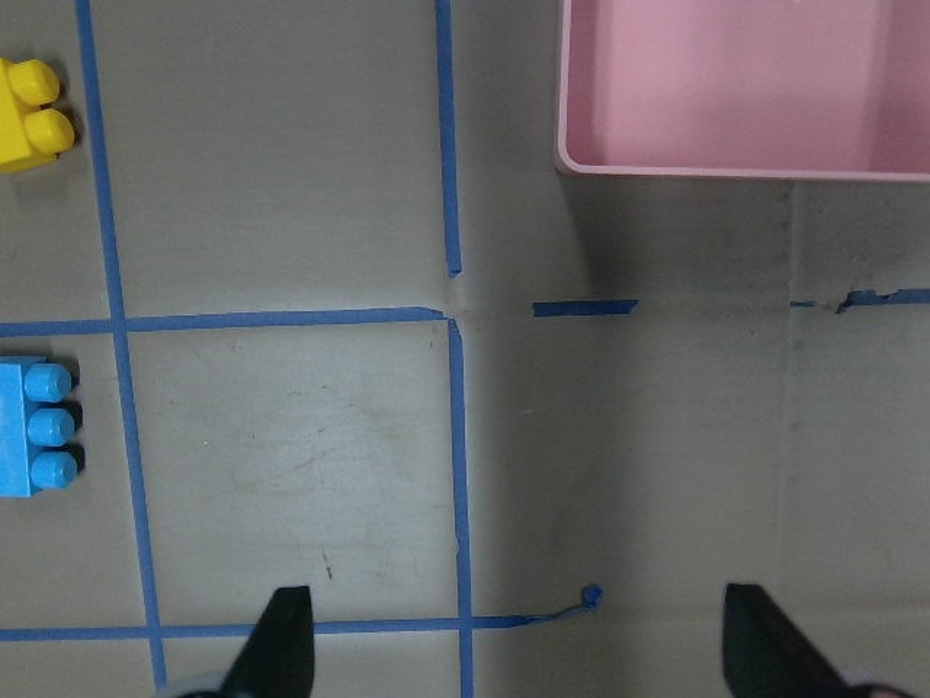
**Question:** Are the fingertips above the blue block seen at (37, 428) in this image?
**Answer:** no

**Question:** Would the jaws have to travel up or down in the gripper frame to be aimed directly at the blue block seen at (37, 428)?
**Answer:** down

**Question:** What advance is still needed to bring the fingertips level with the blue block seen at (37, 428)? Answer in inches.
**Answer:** 12.1

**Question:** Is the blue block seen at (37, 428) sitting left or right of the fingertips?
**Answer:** left

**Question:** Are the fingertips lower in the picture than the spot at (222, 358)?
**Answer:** yes

